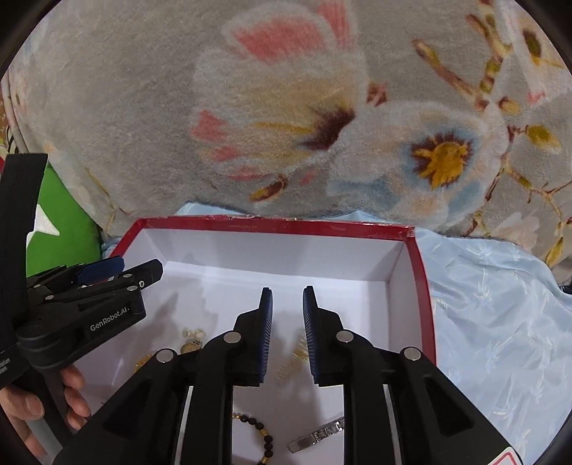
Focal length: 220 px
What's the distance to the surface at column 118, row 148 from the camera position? Roughly 21.2 centimetres.
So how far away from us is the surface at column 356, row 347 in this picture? Roughly 6.9 centimetres from the viewpoint.
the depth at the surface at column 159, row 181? It's roughly 26.2 centimetres from the lens.
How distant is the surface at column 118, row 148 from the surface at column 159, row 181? Looks like 8.2 centimetres.
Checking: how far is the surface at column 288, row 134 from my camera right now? It's about 19.1 centimetres away.
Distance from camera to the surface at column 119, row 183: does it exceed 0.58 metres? No.
